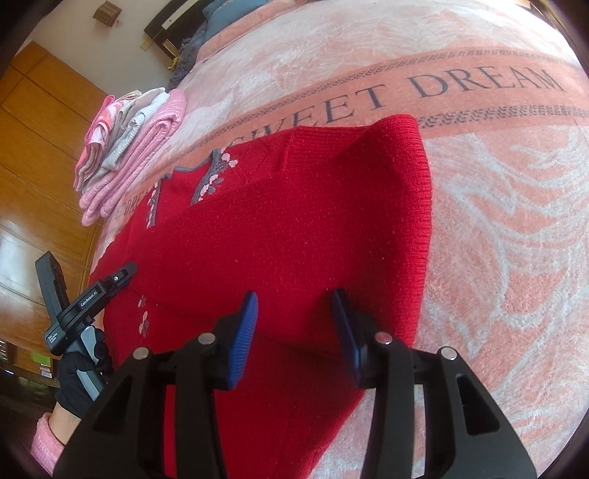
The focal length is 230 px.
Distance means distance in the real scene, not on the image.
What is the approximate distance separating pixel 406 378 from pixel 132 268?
313 mm

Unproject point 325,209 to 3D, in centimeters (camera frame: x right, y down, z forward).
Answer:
(1.7, -1.9, 13.1)

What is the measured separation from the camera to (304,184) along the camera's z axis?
146mm

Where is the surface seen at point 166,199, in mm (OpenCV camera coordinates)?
(-181, -58, 275)

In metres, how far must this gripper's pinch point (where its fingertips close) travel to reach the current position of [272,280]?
0.021

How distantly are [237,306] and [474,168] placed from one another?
178 mm

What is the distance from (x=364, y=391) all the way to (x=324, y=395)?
0.021m

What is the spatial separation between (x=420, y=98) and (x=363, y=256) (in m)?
0.144

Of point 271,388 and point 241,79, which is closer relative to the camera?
point 271,388

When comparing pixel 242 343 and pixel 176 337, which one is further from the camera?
pixel 176 337

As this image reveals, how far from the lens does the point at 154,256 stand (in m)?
0.222

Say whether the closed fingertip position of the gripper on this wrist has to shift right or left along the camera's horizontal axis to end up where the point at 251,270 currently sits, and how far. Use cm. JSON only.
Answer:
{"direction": "left", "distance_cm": 3.1}

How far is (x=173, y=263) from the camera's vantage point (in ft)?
0.639

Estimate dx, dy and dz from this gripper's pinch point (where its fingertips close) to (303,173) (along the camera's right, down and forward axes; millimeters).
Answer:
(4, -83, 21)

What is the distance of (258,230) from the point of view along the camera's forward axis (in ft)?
0.503

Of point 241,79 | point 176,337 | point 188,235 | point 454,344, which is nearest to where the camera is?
point 454,344

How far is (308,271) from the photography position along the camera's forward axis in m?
0.127

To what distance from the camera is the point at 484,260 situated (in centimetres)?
8.5

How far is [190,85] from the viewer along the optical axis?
64.2cm

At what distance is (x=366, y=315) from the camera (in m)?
0.092

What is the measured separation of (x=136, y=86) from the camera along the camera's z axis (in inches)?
50.47

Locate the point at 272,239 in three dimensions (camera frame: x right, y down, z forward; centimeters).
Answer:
(-1.5, -0.1, 14.5)

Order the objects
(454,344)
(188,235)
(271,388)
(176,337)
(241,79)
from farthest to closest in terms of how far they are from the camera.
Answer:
1. (241,79)
2. (188,235)
3. (176,337)
4. (271,388)
5. (454,344)

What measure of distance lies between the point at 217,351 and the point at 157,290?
175mm

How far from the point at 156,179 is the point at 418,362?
17.87 inches

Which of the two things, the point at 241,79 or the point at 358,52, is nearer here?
the point at 358,52

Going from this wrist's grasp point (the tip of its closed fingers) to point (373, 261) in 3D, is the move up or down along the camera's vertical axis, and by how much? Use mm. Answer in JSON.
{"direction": "up", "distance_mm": 27}
